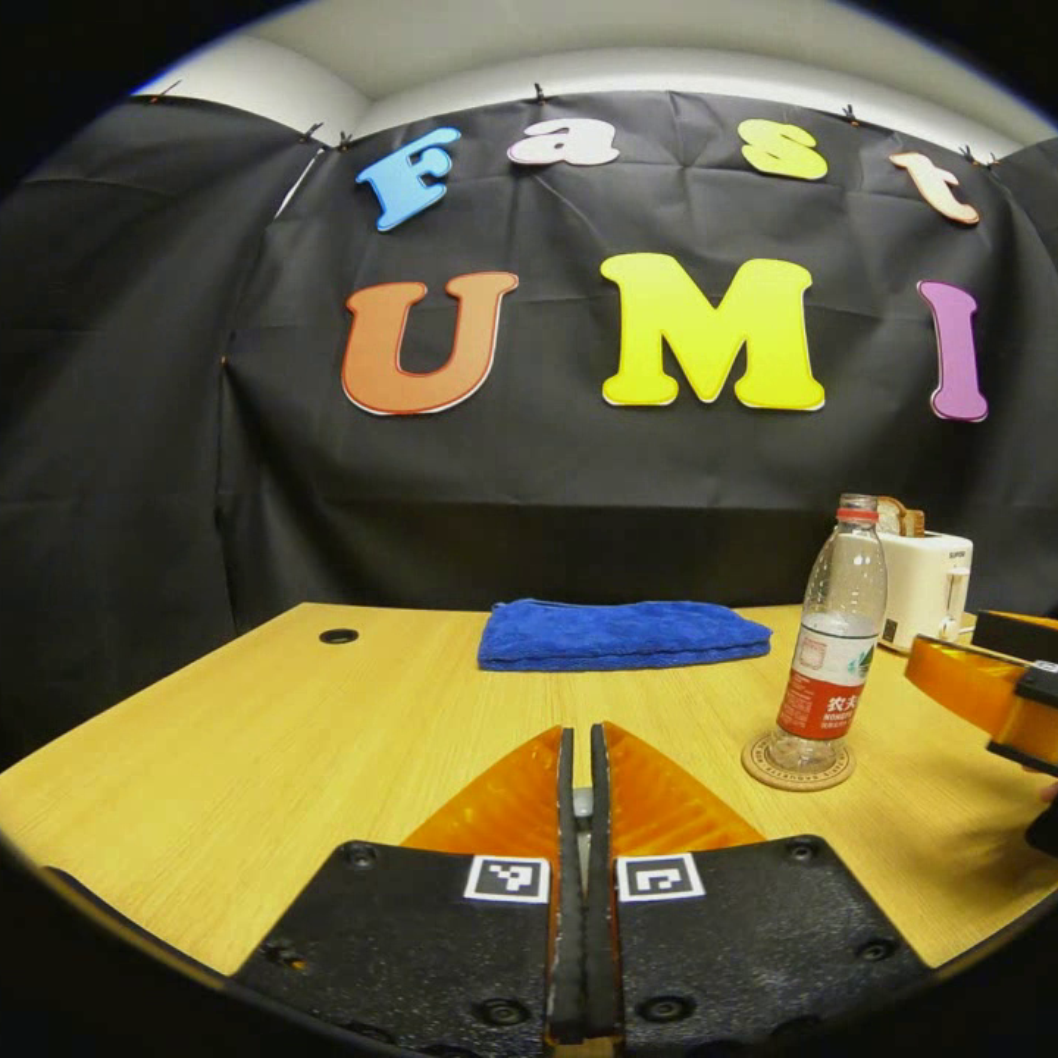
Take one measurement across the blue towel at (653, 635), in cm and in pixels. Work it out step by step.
True size ≈ 32.0 cm
Endpoints: (482, 635), (769, 635)
Size in the image = 769 - 482 = 287 px
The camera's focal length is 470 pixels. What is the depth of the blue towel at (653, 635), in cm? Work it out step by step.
Distance from the camera = focal length × true size / size in the image = 470 × 32.0 / 287 = 52.4 cm
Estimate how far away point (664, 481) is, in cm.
63.5
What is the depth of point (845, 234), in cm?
56.3
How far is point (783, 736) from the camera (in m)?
0.279
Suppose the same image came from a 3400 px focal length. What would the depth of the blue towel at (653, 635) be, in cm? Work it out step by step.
Distance from the camera = focal length × true size / size in the image = 3400 × 32.0 / 287 = 379.1 cm
